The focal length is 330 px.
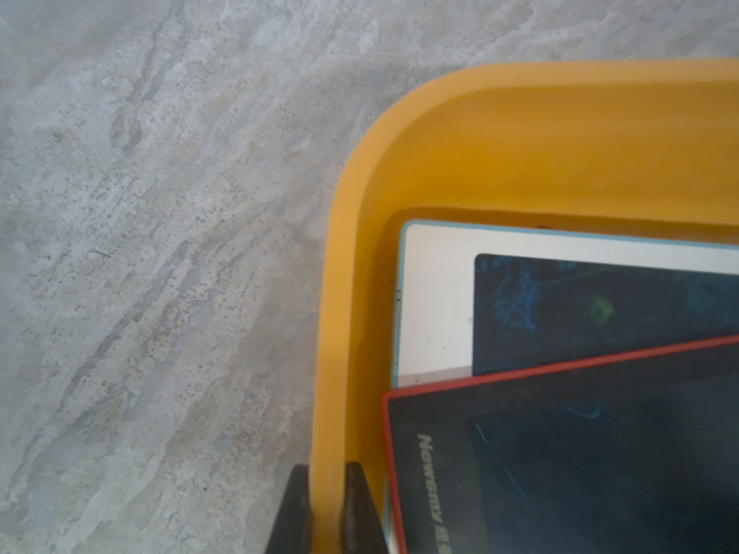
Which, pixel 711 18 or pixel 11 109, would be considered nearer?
pixel 11 109

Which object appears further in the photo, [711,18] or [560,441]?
[711,18]

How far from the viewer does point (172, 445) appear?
0.444 feet

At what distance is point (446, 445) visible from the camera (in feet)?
0.404

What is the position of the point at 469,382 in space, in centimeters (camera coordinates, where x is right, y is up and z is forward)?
(3.6, -3.6, 12.8)

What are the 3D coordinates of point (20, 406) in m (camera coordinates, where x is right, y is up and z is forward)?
(-0.159, -0.055, 0.131)

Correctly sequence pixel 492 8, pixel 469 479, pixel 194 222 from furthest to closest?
pixel 492 8
pixel 194 222
pixel 469 479

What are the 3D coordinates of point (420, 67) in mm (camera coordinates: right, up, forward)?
(26, 103, 185)

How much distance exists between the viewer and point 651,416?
133mm

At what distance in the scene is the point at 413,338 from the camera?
131mm

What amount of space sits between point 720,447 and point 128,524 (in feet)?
0.750

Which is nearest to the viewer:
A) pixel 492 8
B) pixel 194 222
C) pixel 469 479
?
pixel 469 479

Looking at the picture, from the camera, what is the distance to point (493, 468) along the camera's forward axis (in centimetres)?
12.4

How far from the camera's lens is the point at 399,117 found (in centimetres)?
10.3

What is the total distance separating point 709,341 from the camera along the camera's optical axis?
140 mm

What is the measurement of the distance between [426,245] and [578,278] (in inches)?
2.37

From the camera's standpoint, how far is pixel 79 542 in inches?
4.88

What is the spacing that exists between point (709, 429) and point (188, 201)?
0.749 ft

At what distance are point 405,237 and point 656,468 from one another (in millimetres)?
116

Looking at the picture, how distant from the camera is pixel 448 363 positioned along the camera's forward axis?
0.131m

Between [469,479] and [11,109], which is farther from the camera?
[11,109]

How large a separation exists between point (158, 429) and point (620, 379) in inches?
7.34

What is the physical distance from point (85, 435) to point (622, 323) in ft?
0.746
